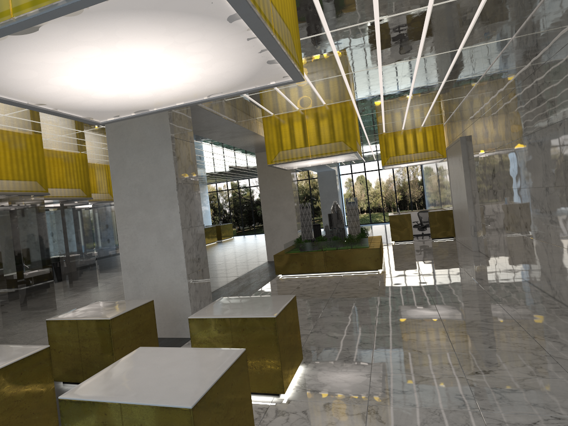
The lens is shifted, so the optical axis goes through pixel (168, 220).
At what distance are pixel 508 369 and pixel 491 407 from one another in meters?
1.45

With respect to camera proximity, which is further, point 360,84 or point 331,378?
point 360,84

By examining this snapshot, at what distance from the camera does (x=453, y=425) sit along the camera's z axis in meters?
5.21

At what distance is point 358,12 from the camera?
8455 mm

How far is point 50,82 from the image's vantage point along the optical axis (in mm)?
4907

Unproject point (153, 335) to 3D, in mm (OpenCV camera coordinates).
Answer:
(-294, 2120, 8678)

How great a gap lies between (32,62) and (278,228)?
20.0 metres

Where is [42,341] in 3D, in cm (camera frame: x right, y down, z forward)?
(-305, 293, 1141)

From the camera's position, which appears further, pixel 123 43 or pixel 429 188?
pixel 429 188

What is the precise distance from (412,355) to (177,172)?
5.61 meters

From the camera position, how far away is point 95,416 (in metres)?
4.02

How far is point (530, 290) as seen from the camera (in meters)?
11.1

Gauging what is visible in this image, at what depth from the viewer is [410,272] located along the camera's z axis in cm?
1543

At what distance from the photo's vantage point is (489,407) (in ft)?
18.1

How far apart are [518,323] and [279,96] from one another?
334 inches

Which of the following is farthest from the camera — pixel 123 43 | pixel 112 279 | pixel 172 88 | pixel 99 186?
pixel 99 186

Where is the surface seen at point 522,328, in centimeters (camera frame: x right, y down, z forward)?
(626, 191, 838)

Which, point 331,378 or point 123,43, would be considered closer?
point 123,43

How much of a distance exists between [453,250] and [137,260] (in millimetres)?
15435

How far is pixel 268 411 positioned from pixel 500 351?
4046mm

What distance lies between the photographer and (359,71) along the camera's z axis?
12.4 meters

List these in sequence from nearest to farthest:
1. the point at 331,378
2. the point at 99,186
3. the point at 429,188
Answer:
the point at 331,378 → the point at 99,186 → the point at 429,188

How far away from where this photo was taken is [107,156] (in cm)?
2247
